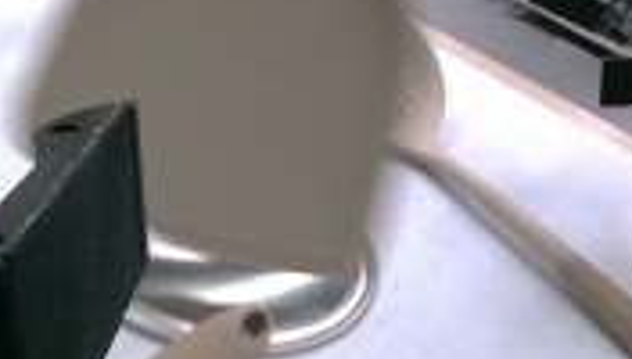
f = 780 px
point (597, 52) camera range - 2.865 m
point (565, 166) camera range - 0.511 m
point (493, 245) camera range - 0.400 m
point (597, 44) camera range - 2.823 m
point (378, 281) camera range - 0.340 m
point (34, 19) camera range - 0.433 m
